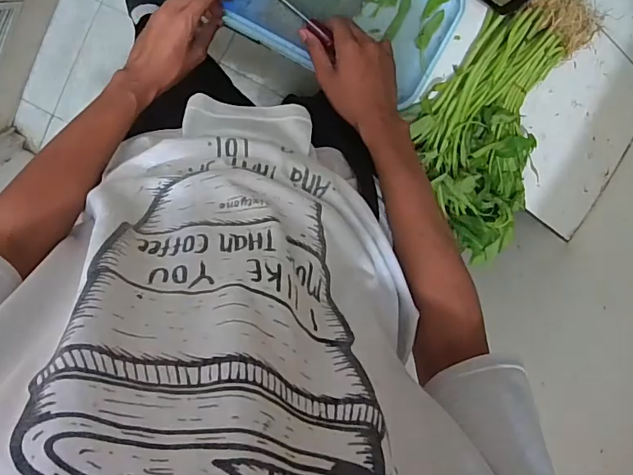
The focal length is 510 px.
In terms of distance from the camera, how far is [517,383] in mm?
375

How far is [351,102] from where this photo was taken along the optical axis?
538 millimetres

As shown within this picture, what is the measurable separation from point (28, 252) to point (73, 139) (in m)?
0.123

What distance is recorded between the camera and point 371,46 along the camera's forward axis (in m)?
0.533

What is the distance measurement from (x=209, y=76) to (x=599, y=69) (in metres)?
0.656

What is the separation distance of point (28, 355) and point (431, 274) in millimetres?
341

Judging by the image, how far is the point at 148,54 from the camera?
493 mm

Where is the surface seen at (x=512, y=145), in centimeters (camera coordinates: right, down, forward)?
(27.7, -11.6, 65.4)

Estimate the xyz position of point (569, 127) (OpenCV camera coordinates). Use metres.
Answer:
(0.409, -0.155, 0.713)

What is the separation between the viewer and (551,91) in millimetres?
685

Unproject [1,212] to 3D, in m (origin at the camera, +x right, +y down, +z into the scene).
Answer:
(-0.246, -0.016, 0.344)

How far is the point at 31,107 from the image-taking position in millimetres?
1367

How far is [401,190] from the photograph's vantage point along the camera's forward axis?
50.2cm

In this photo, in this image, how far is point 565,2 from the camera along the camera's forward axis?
554 mm

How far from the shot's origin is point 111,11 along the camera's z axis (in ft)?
4.115

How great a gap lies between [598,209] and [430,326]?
1.682ft
